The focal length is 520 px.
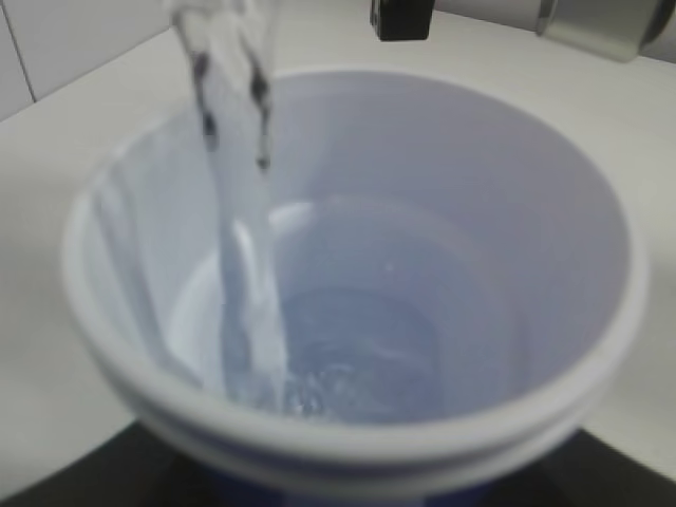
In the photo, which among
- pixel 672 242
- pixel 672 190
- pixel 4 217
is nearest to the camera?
pixel 4 217

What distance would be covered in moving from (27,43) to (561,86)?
450mm

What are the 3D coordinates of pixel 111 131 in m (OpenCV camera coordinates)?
(-0.160, -0.074, 0.371)

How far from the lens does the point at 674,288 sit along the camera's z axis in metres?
0.306

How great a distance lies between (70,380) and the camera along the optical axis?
226 mm

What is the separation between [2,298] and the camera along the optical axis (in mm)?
255

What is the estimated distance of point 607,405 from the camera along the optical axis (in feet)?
0.798

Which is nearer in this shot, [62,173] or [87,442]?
[87,442]

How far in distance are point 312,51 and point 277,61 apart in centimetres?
4.2

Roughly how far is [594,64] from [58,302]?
1.762 ft

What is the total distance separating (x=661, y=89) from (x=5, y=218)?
1.859ft

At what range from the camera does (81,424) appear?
213 millimetres

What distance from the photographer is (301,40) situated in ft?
1.701

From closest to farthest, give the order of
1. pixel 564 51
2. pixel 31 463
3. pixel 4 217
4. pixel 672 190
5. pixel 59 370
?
pixel 31 463 < pixel 59 370 < pixel 4 217 < pixel 672 190 < pixel 564 51

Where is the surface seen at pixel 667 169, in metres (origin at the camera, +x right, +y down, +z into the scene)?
(0.253, -0.052, 0.403)

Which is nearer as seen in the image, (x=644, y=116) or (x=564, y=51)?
(x=644, y=116)

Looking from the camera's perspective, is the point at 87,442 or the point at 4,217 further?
the point at 4,217

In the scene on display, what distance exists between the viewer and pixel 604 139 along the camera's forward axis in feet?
1.410

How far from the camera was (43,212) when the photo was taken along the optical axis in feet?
0.993

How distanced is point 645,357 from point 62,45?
442mm

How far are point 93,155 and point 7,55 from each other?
0.310 feet

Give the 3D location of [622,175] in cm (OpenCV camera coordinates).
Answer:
(21.2, -4.5, 39.1)

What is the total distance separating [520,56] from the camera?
543 millimetres
